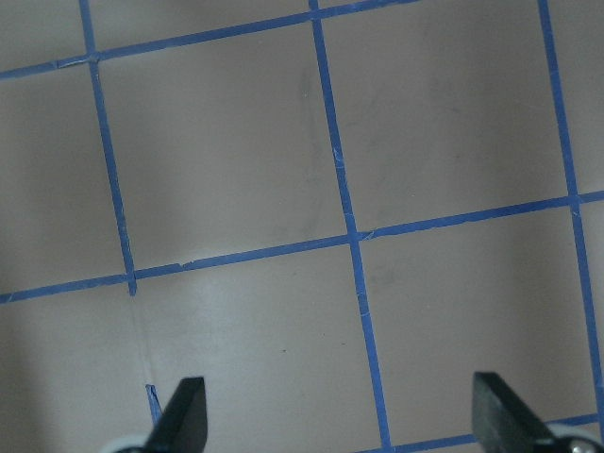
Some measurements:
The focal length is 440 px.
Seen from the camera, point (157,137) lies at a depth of 471 mm.
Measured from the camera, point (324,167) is 469 mm away.
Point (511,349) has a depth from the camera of 475 mm.
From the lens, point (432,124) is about 465 mm away.
